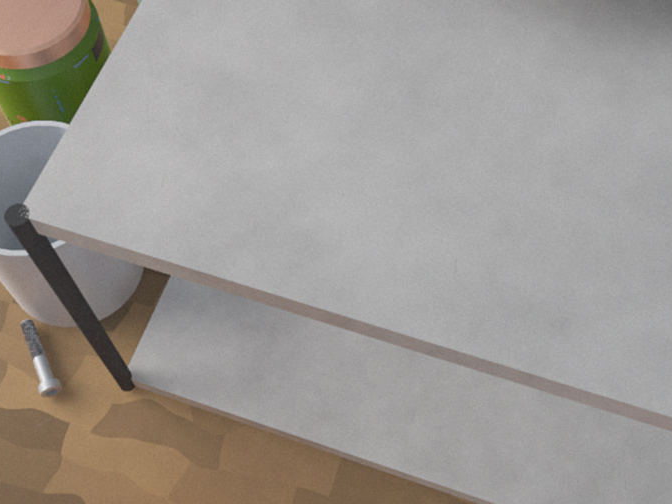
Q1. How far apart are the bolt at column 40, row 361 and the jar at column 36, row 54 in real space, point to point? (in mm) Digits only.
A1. 172

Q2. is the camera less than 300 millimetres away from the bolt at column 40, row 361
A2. no

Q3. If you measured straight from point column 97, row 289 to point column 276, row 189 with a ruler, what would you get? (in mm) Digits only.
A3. 195

